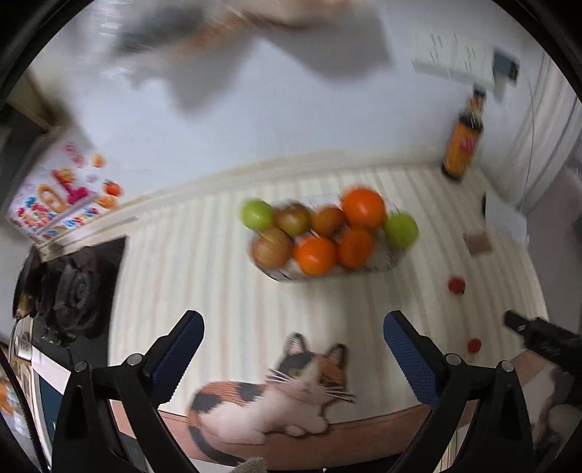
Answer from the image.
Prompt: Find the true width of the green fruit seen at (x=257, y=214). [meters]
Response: 0.055m

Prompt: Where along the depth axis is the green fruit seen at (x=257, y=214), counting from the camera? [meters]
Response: 0.349m

